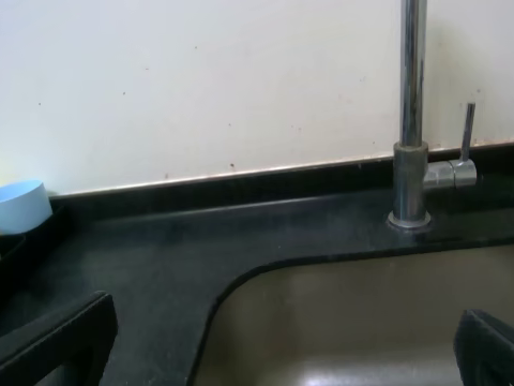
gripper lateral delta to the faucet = 0.143 m to the right.
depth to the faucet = 0.389 m.
